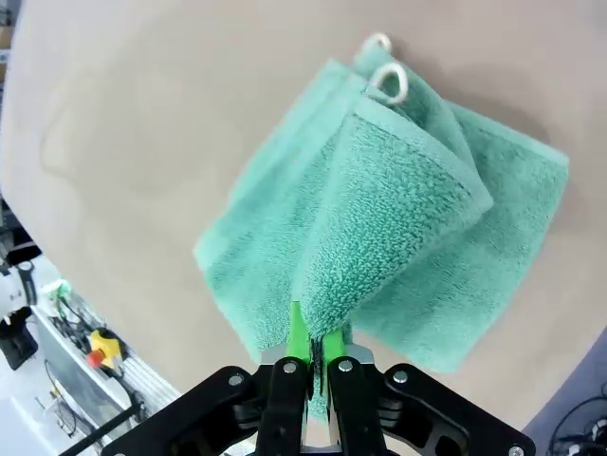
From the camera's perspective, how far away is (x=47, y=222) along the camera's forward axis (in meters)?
0.530

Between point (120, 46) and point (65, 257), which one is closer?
point (120, 46)

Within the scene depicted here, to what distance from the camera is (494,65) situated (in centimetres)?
19.2

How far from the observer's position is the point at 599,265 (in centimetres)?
18.5

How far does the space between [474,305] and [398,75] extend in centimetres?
15.3

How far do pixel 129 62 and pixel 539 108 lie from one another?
1.379ft

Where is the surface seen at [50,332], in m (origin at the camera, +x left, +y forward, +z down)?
(0.846, 0.894, 0.323)

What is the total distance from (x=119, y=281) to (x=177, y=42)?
326 mm

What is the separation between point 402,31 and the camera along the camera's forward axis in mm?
215

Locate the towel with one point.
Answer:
(398, 229)

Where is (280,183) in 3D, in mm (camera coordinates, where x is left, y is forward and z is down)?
(17, 237, -35)

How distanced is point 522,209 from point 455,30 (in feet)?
0.436

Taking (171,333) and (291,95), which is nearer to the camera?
(291,95)

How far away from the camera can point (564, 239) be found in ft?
0.641

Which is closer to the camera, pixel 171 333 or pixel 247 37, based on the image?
pixel 247 37

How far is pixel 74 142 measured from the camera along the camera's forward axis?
0.428 meters

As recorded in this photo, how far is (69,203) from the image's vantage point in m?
0.467

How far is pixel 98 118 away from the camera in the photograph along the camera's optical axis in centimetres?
38.7
